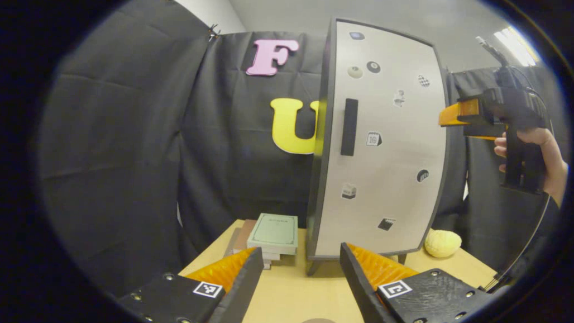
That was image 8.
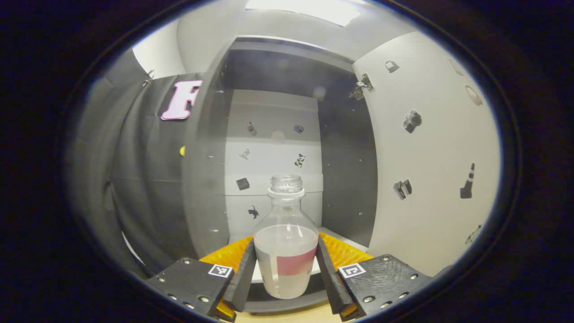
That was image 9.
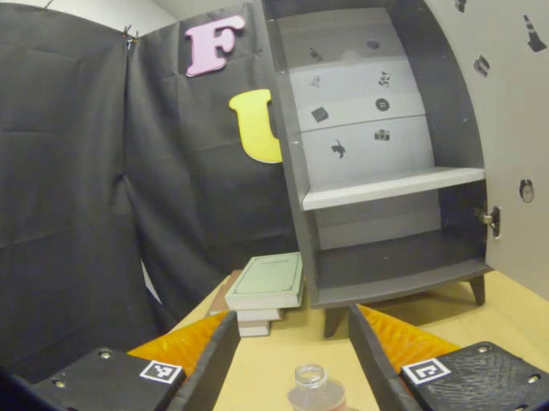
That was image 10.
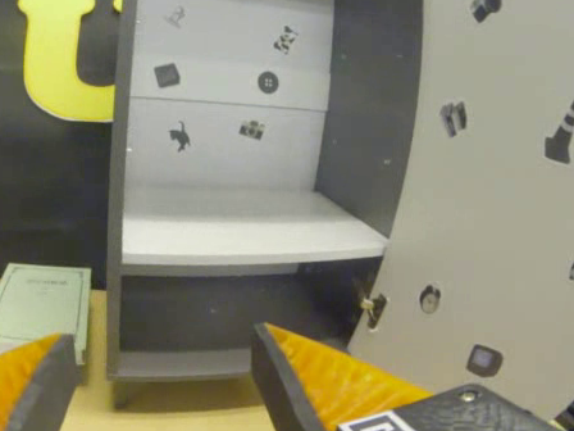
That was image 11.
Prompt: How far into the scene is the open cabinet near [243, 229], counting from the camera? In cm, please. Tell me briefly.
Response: Maybe 57.2 centimeters.

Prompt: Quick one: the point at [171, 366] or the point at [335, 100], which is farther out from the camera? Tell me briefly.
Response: It's the point at [335, 100].

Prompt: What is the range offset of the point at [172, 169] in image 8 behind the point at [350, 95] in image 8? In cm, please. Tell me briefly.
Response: Estimated 44.9 centimeters.

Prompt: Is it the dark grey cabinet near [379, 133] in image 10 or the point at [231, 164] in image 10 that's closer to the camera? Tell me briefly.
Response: The dark grey cabinet near [379, 133] in image 10 is in front.

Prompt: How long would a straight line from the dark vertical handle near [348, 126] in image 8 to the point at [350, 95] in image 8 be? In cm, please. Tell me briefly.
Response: Just about 10.0 centimeters.

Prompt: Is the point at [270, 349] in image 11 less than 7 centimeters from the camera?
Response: No

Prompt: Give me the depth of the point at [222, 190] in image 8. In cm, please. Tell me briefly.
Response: Close to 96.6 centimeters.

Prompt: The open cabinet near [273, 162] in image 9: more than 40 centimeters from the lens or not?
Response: Yes

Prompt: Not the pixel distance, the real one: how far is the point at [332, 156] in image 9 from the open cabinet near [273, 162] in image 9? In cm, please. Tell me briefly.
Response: The distance is about 21.5 centimeters.

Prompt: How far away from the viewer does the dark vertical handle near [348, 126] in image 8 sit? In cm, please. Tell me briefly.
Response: I'd say 39.7 centimeters.

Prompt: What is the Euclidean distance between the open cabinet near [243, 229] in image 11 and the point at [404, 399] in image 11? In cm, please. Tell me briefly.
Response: My estimate is 47.2 centimeters.

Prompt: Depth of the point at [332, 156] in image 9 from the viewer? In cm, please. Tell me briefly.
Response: Estimated at 51.0 centimeters.

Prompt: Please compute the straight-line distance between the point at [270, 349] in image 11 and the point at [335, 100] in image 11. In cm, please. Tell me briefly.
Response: Straight line: 67.6 centimeters.

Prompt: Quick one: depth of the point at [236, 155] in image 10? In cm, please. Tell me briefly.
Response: 93.9 centimeters.

